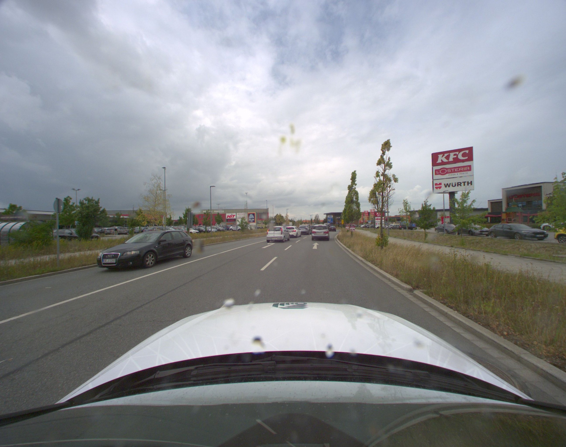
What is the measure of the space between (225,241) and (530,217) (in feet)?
72.4

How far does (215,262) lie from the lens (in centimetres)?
897

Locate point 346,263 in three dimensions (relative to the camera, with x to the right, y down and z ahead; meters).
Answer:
(2.38, 1.61, 8.42)

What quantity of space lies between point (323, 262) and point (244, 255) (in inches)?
167

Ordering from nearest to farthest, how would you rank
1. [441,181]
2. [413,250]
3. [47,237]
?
[413,250]
[47,237]
[441,181]

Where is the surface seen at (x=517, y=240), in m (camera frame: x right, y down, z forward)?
(19.51, 1.49, 17.89)

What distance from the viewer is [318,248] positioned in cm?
1398

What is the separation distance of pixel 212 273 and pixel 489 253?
11527 mm

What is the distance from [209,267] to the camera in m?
7.78

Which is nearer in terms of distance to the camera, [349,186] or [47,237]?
[47,237]

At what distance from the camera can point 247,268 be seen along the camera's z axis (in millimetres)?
7544

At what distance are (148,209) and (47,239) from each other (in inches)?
377

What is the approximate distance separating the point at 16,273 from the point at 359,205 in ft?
76.1

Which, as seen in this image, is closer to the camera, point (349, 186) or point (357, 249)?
point (357, 249)

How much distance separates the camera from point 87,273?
7.59 meters

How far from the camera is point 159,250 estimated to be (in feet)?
29.6

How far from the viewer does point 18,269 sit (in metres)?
7.00

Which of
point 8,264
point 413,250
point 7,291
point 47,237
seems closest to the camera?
point 7,291

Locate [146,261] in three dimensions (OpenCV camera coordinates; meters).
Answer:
(-5.42, 1.50, 8.16)

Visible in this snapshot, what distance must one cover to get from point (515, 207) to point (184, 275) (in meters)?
53.9

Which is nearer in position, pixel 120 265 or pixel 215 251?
pixel 120 265

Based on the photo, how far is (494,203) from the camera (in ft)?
182

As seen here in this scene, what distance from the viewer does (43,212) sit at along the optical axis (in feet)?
191
